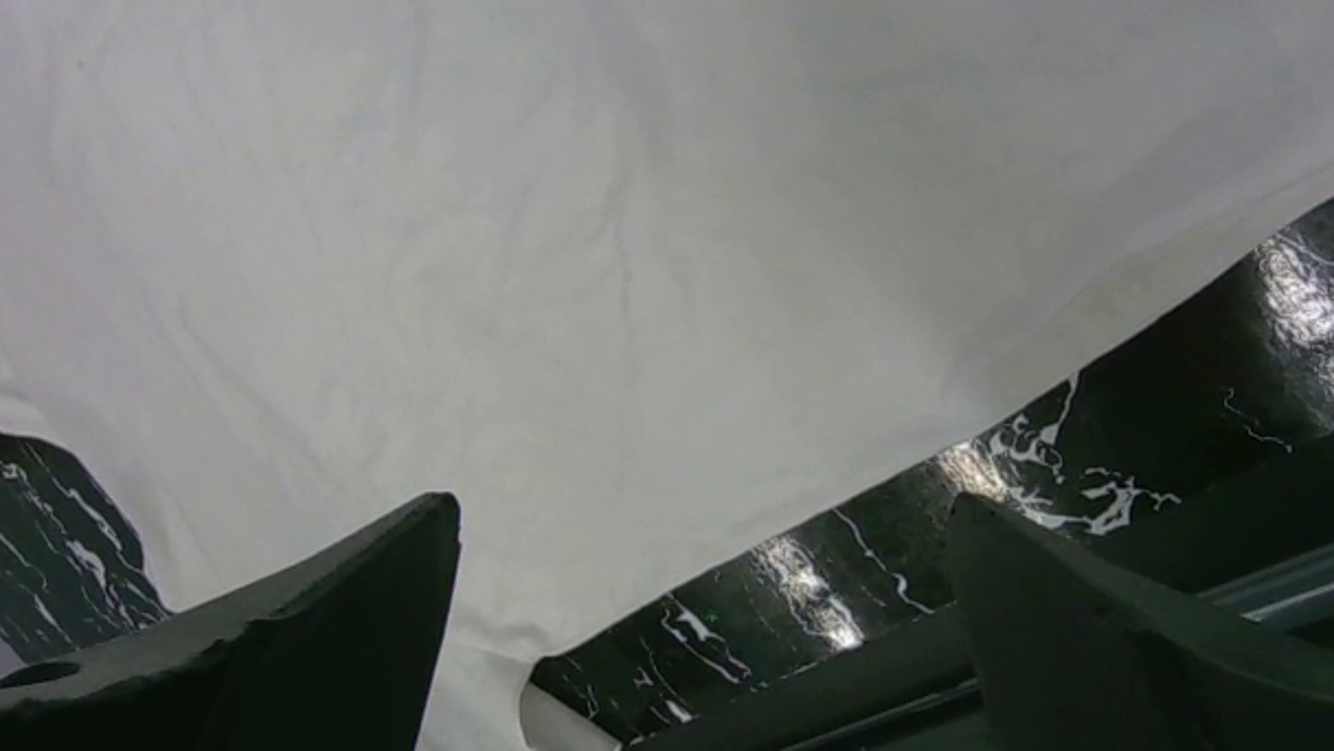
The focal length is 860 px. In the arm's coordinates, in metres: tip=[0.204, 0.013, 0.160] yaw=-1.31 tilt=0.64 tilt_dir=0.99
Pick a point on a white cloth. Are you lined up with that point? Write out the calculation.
White cloth: at (630, 207)
Where the gripper would land if it went straight down: (913, 292)
Error right in the image: about -0.101 m
Error up in the image: about 0.020 m
Image right, in the arm's axes = (cos(yaw), sin(yaw)) = (cos(-1.31), sin(-1.31)) = (0.258, -0.966)
Image up, in the arm's axes = (-sin(yaw), cos(yaw)) = (0.966, 0.258)
Move = error right * image right + error up * image up = -0.101 * (0.258, -0.966) + 0.020 * (0.966, 0.258) = (-0.007, 0.103) m
Goal = tip + move = (0.204, 0.013) + (-0.007, 0.103) = (0.197, 0.116) m
Length of the move = sqrt((-0.007)^2 + 0.103^2) = 0.103 m
Lined up (within 0.02 m)? 0.103 >= 0.02, so no
